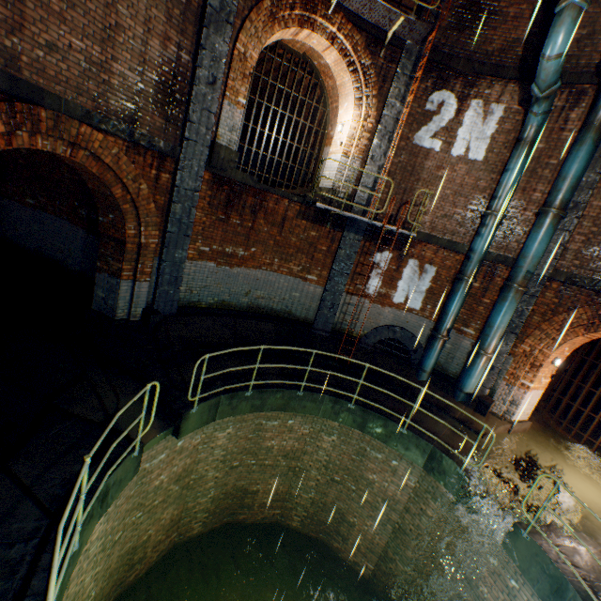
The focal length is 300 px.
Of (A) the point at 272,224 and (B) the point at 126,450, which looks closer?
(B) the point at 126,450

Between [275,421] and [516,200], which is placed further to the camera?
[516,200]

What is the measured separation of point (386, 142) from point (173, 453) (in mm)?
10357

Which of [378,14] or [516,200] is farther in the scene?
[516,200]

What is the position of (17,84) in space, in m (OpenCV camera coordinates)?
(-4.31, -3.29, 4.57)

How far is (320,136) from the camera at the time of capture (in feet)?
40.8

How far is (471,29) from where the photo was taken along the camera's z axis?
8.69 m

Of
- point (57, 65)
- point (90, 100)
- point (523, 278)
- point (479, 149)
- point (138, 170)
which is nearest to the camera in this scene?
point (57, 65)

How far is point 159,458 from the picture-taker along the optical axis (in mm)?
6301

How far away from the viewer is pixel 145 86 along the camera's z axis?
20.8 feet

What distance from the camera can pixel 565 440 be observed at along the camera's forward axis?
9914 mm

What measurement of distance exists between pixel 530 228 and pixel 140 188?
10.6 meters

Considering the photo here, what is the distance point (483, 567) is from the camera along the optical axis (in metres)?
6.48

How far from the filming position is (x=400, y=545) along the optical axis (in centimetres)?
814

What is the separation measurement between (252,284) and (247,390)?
396cm

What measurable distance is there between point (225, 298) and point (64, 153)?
5.39 m

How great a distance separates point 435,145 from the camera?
31.2 ft

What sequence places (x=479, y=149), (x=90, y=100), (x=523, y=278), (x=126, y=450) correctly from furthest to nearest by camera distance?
(x=479, y=149), (x=523, y=278), (x=90, y=100), (x=126, y=450)

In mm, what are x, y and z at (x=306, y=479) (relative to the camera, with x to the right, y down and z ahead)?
(186, 5446, 9148)

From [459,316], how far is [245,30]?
1002 centimetres

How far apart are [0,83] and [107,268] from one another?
405cm

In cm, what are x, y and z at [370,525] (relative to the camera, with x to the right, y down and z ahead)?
(202, 650, 868)

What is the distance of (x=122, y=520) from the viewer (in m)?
5.91
